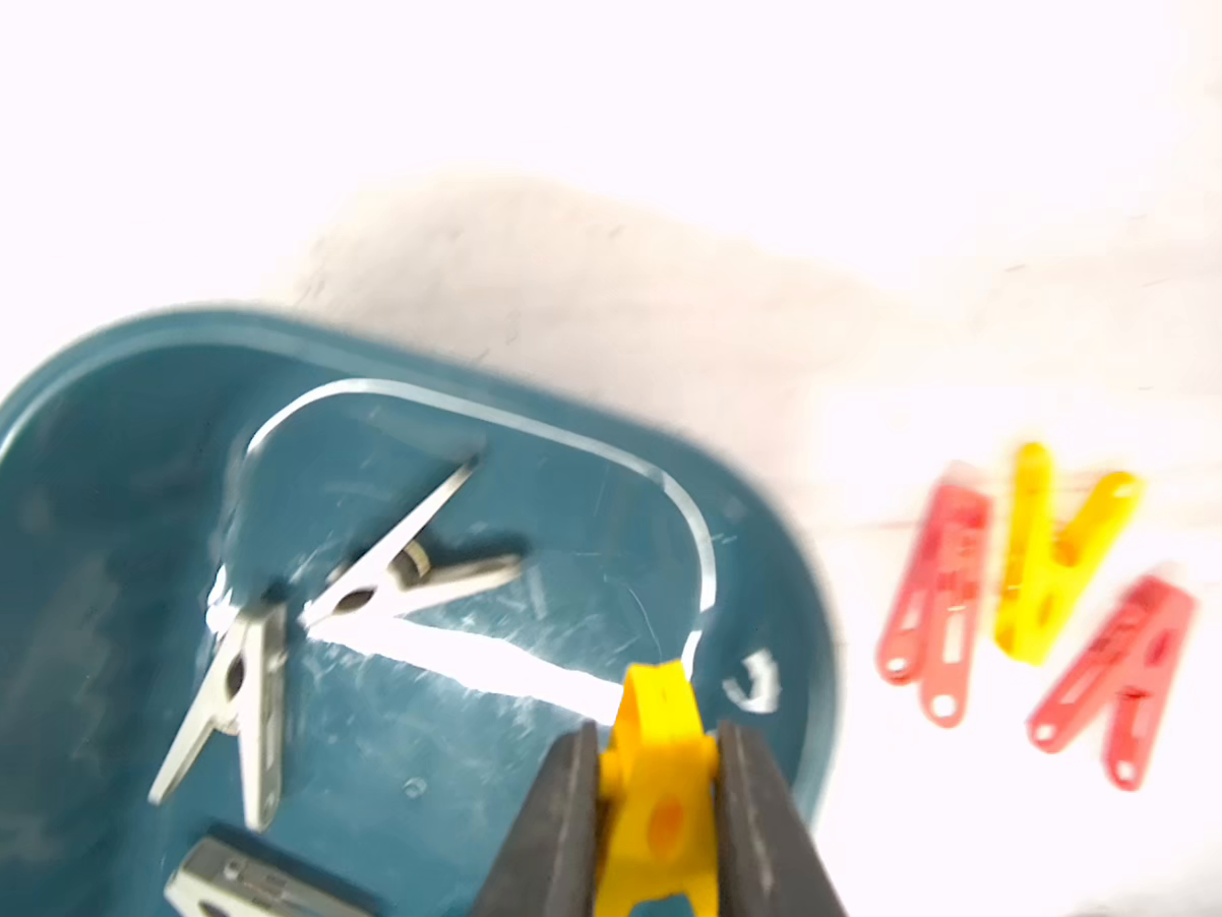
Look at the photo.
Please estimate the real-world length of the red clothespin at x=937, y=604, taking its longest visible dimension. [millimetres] 57 millimetres
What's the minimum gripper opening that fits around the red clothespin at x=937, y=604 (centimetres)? 2.3 centimetres
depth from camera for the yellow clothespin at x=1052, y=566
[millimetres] 184 millimetres
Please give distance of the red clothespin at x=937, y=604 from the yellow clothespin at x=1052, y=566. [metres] 0.031 metres
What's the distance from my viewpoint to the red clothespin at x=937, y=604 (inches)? 7.6 inches
